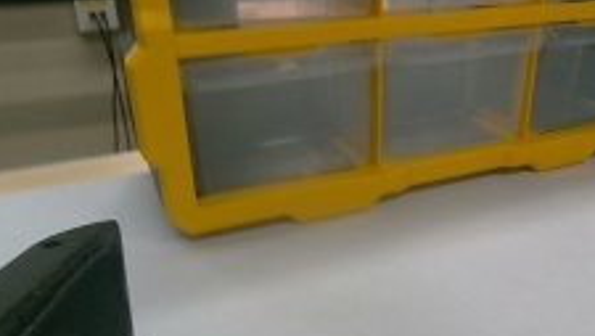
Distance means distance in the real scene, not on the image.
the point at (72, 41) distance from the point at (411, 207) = 108.4 cm
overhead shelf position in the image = overhead shelf not visible
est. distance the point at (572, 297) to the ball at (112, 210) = no ball in view
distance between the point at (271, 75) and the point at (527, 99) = 19.5 cm
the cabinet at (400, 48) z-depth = 34.5 cm
